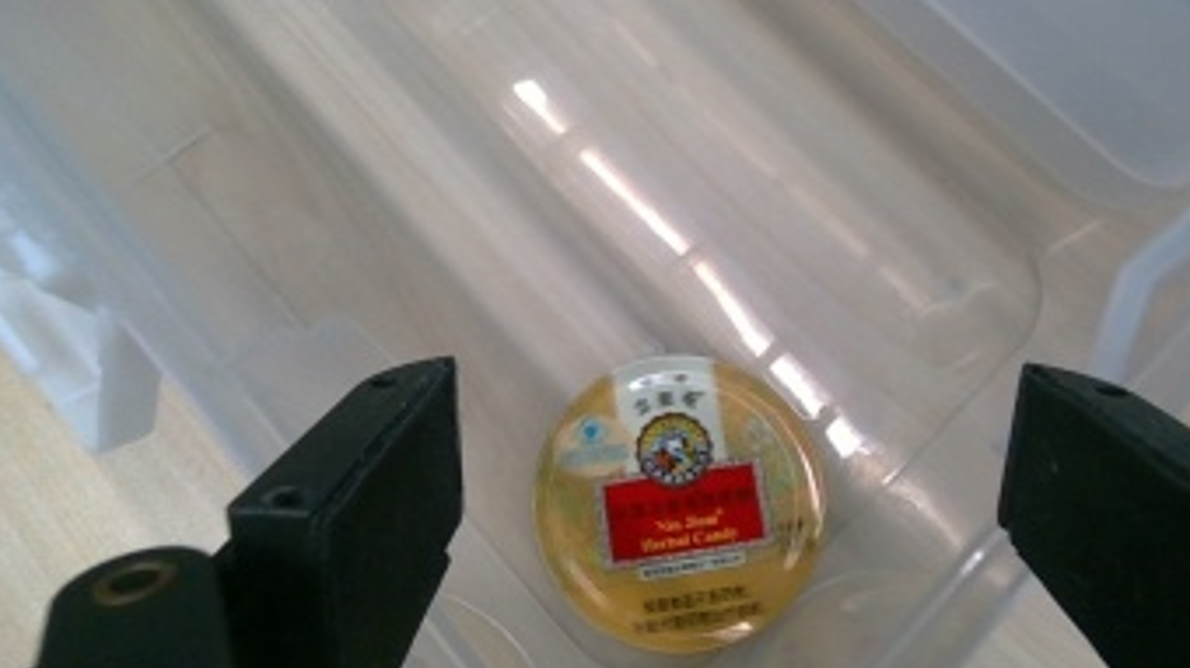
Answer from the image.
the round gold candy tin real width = 0.067 m
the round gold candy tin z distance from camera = 0.174 m
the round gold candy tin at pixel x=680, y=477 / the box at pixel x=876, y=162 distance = 0.126 m
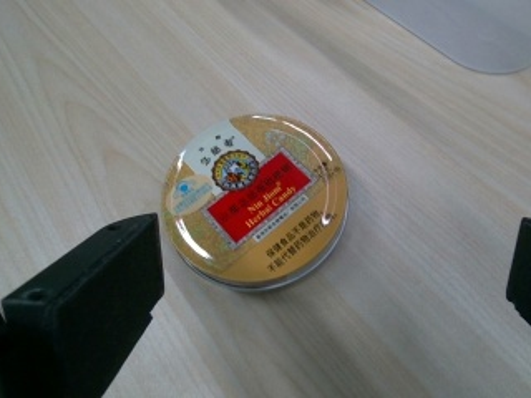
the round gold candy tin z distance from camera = 0.134 m
